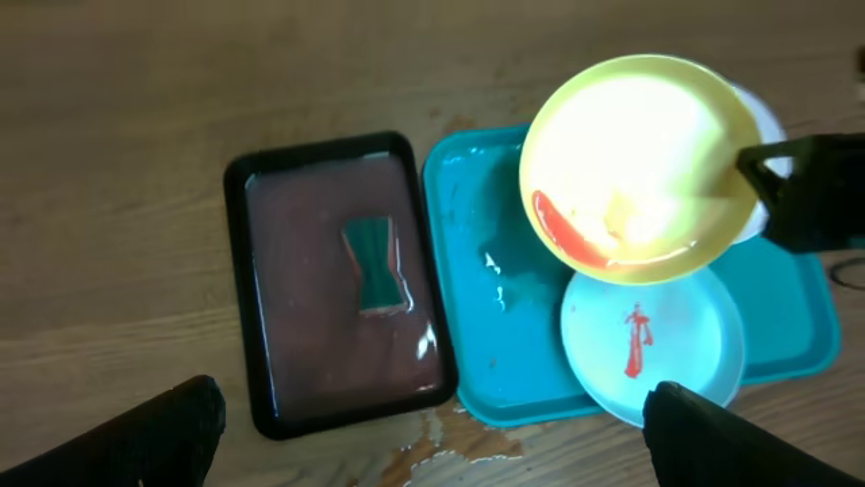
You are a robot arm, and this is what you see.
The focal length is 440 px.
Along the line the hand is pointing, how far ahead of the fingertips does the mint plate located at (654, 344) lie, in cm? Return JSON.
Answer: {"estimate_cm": 28.5}
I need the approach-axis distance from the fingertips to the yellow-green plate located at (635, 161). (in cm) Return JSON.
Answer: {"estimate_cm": 29.0}
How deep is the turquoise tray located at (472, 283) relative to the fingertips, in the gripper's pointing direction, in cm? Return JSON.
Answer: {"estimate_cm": 32.1}
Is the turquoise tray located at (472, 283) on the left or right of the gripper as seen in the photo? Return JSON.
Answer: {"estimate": "right"}
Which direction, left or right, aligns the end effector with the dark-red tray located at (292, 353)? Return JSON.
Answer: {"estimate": "left"}
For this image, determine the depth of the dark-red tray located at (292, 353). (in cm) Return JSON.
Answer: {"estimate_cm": 42.7}
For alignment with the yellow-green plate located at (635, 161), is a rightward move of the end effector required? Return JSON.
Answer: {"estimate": true}
